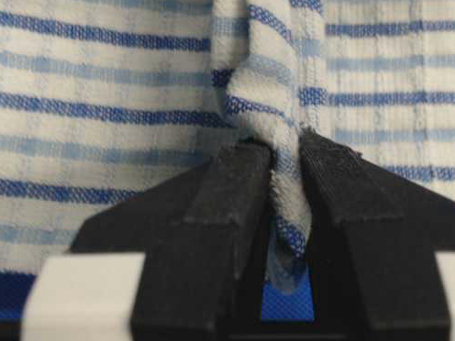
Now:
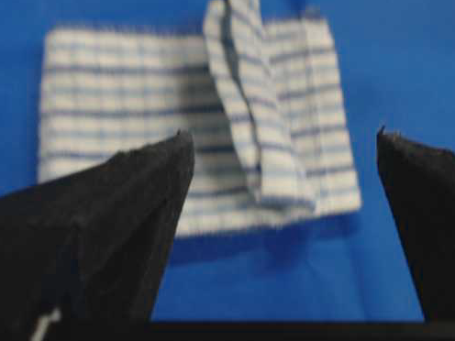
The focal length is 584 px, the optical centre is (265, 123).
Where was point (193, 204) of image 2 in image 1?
hidden
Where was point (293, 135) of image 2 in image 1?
[378, 97]
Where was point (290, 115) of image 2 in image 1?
[375, 64]
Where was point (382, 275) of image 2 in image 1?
out of view
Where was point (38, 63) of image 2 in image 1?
out of view
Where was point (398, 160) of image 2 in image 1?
on the gripper
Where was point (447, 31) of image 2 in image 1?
out of view
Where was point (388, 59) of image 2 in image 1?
out of view
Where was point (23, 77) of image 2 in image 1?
out of view
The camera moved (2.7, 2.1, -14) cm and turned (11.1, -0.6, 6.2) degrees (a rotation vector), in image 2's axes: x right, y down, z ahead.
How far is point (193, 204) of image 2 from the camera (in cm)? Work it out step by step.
Same point in image 1: hidden, so can't triangulate
Estimated depth: about 32.4 cm
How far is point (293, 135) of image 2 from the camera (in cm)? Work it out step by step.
Same point in image 1: (378, 97)
Lens distortion: small
With the camera's turn undone = (378, 97) rotated by (-11.1, 0.6, -6.2) degrees = (388, 198)
Shift in x = 388 - 293 = 95 px
Pixels from centre = 388 - 265 = 123 px
Depth = (focal length * move right - pixels from centre * move ahead) / shift = (584 * 2.7 - 123 * (-14)) / 95 = (1576.8 - (-1722)) / 95 = 3298.8 / 95 = 34.7 cm
